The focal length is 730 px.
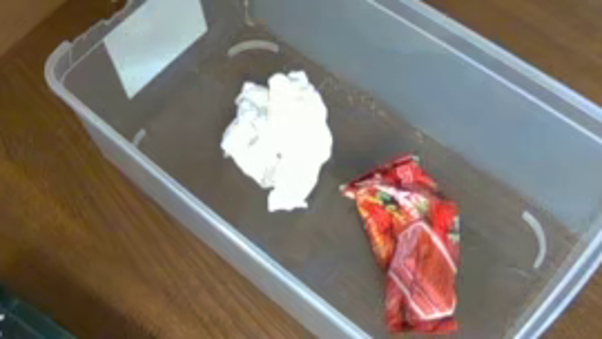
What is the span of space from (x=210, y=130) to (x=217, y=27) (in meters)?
0.085

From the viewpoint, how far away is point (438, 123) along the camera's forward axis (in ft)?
1.657

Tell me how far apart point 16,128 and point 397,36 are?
0.938 feet

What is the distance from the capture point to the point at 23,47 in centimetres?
57.6

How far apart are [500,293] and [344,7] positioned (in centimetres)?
20.9

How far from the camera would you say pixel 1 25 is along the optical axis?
1.816ft

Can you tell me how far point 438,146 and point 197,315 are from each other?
0.663 feet

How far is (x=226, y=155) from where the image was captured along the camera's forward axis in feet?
1.683

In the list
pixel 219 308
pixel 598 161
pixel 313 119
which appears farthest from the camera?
pixel 313 119

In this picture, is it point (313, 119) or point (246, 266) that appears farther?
point (313, 119)

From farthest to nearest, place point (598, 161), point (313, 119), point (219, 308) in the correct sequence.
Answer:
point (313, 119)
point (219, 308)
point (598, 161)

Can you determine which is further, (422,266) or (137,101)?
(137,101)

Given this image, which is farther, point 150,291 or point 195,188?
point 195,188

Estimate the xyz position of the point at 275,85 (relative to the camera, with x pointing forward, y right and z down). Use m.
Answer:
(0.497, -0.019, -0.055)

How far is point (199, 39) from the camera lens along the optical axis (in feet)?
1.813

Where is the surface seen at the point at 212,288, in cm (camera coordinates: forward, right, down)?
(46.3, -5.8, 7.8)

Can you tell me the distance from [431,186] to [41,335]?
0.263 m

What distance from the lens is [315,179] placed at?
0.492m

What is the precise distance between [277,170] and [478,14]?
211mm

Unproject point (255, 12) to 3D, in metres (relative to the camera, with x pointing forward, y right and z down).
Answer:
(0.568, -0.037, -0.119)

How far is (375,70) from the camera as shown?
0.515 metres

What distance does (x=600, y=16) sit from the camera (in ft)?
1.875

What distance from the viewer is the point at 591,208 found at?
0.448 m
